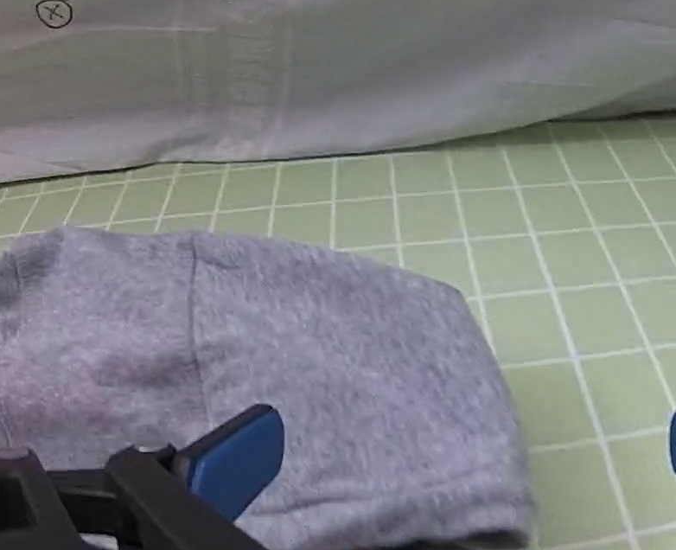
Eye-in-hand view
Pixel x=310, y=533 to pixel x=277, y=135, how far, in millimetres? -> 304 mm
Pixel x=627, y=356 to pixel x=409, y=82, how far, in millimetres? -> 226 mm
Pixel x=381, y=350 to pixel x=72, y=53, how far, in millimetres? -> 322 mm
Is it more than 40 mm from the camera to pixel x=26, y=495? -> yes
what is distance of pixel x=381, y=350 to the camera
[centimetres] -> 22.5 cm
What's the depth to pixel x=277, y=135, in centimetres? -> 43.4 cm
